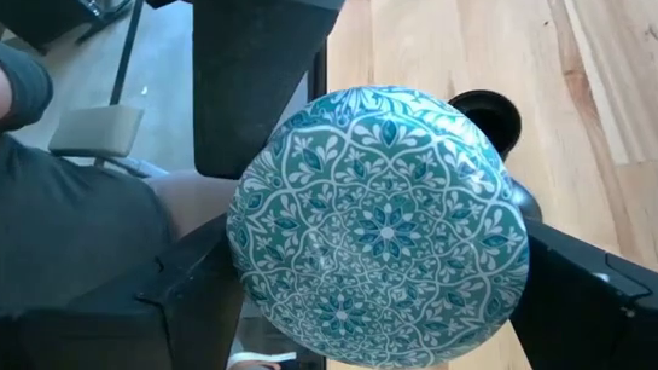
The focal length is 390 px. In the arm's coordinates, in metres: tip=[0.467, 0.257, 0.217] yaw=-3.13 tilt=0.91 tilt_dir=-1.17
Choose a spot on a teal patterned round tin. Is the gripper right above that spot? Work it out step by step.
Teal patterned round tin: at (378, 225)
Spot straight below the gripper: (375, 217)
Error right in the image: about 0.011 m
Error up in the image: about -0.010 m
Image right, in the arm's axes = (cos(yaw), sin(yaw)) = (cos(-3.13), sin(-3.13)) = (-1.000, -0.012)
Image up, in the arm's axes = (-sin(yaw), cos(yaw)) = (0.012, -1.000)
Move = error right * image right + error up * image up = 0.011 * (-1.000, -0.012) + (-0.010) * (0.012, -1.000) = (-0.011, 0.010) m
Target = tip + move = (0.467, 0.257) + (-0.011, 0.010) = (0.456, 0.267) m
Distance to move = sqrt((-0.011)^2 + 0.010^2) = 0.015 m
Lined up (within 0.02 m)? 0.015 < 0.02, so yes
